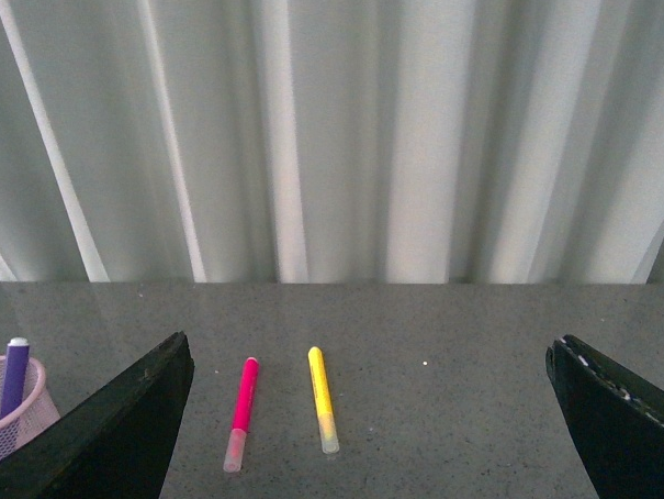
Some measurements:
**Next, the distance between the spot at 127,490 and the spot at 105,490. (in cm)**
0.7 centimeters

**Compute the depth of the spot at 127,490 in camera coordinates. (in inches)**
3.0 inches

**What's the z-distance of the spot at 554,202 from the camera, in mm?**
587 millimeters

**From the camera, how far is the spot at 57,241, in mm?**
679 millimeters

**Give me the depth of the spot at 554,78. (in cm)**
50.4 centimeters

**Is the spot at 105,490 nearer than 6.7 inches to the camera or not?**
yes

